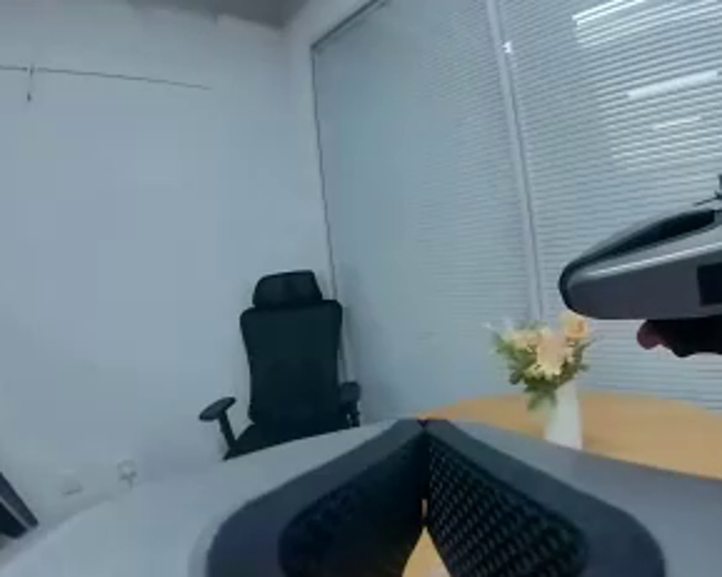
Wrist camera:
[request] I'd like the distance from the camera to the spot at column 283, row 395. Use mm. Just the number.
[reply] 1840
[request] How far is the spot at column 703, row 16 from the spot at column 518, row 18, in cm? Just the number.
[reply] 60.0
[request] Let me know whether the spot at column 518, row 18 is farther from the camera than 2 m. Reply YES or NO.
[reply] NO
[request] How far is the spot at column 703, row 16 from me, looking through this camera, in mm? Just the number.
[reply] 606
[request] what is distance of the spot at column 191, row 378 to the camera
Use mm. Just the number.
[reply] 1799
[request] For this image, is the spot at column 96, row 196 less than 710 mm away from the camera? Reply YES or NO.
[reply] NO
